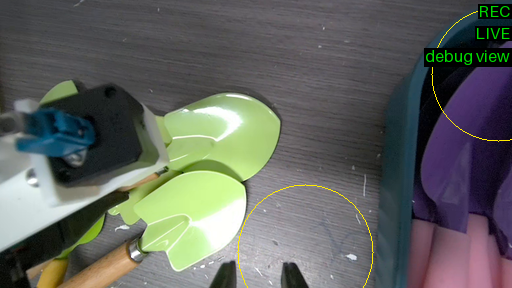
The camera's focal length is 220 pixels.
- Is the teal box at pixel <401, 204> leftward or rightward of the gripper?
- Hmm, right.
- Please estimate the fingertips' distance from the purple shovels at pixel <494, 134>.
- Around 0.149 m, I'd say.
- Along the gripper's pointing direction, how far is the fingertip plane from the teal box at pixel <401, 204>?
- About 0.029 m.
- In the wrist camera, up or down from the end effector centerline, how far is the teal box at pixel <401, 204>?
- 0.011 m up.
